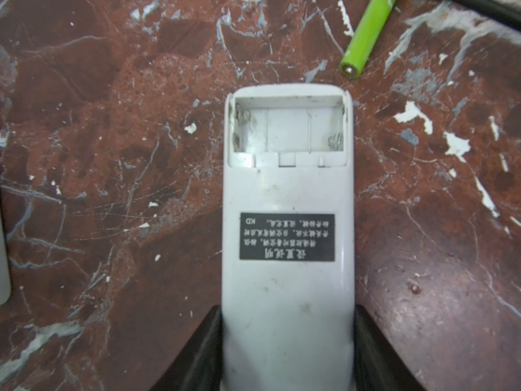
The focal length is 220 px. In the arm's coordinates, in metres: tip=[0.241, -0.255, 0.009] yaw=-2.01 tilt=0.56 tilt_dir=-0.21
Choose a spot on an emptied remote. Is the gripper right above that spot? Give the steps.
Emptied remote: at (288, 189)
Where the gripper would land: (289, 321)
Offset right in the image ≈ 0.001 m
Offset up in the image ≈ 0.052 m
Image right, in the arm's axes = (cos(yaw), sin(yaw)) = (cos(-2.01), sin(-2.01)) = (-0.425, -0.905)
Image up, in the arm's axes = (-sin(yaw), cos(yaw)) = (0.905, -0.425)
Move = offset right × image right + offset up × image up = 0.001 × (-0.425, -0.905) + 0.052 × (0.905, -0.425) = (0.047, -0.023) m
New position = tip + move = (0.241, -0.255) + (0.047, -0.023) = (0.288, -0.278) m
Distance to move = √(0.047² + (-0.023)²) = 0.052 m
Lined up (within 0.02 m)? 0.052 ≥ 0.02, so no
